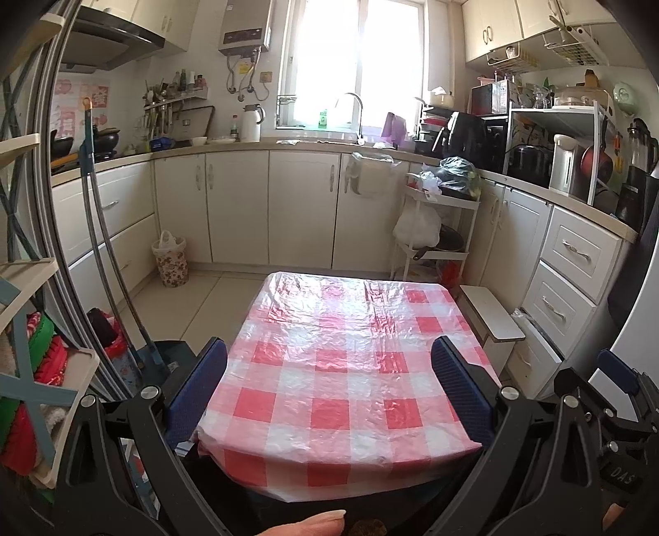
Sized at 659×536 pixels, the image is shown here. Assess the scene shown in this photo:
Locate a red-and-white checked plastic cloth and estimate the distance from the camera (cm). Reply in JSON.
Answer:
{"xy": [342, 363], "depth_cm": 41.9}

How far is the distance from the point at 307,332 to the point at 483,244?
1.063 metres

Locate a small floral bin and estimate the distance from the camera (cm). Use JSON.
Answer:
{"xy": [170, 260], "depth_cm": 123.1}

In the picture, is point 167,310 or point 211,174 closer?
point 167,310

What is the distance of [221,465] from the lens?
0.237 m

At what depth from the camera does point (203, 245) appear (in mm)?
1398

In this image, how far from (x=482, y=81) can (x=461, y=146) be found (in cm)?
71.1

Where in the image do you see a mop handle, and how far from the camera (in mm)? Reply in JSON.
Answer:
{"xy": [111, 255], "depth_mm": 511}

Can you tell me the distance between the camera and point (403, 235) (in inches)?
46.75

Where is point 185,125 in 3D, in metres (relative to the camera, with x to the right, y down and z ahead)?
(-1.010, -1.003, 1.385)

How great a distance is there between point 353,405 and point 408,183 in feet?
3.595

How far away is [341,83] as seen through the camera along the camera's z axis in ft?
4.938

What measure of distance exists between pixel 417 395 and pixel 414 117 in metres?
1.874

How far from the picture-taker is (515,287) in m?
0.854

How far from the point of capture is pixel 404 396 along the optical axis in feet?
1.163

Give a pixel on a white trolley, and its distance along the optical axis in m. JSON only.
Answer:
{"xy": [447, 255], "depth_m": 1.170}

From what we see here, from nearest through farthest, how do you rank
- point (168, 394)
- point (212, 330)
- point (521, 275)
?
point (168, 394)
point (521, 275)
point (212, 330)

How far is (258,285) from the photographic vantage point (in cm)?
141.5

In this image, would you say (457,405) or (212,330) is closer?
(457,405)

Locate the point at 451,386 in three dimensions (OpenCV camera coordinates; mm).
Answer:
(51, 49, 87)

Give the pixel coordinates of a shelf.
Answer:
(29, 371)

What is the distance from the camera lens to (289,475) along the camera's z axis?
244 millimetres
